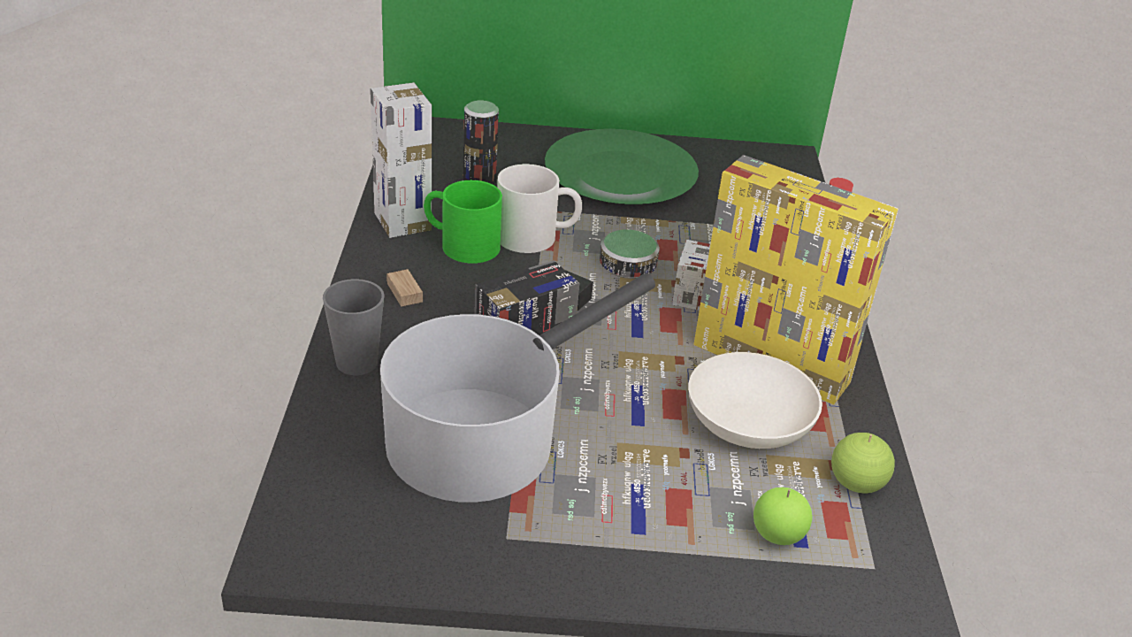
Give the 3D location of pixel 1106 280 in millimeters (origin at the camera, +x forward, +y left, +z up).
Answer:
(3131, -1471, 105)

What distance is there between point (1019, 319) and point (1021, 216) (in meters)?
0.559

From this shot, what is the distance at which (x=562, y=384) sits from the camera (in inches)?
57.41

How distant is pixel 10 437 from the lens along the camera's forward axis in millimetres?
2360

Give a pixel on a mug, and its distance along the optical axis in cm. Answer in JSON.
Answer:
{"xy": [469, 226], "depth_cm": 162.9}

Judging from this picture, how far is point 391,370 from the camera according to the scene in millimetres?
1327

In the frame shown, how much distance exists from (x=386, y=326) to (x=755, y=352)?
48.6 centimetres

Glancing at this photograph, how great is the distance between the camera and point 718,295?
1.479 metres

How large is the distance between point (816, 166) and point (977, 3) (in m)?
3.291

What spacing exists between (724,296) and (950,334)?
1.593 m

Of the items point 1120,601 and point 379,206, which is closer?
point 379,206

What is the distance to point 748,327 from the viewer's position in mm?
1477

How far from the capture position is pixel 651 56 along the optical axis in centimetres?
194.9

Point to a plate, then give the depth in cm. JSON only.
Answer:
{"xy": [622, 165], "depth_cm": 192.4}

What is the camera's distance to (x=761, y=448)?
1.352m

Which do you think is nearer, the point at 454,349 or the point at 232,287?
the point at 454,349

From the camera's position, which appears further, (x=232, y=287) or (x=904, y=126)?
(x=904, y=126)

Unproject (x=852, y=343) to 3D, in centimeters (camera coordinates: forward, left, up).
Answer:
(141.1, -35.1, -3.1)

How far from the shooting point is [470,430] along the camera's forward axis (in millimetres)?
1215
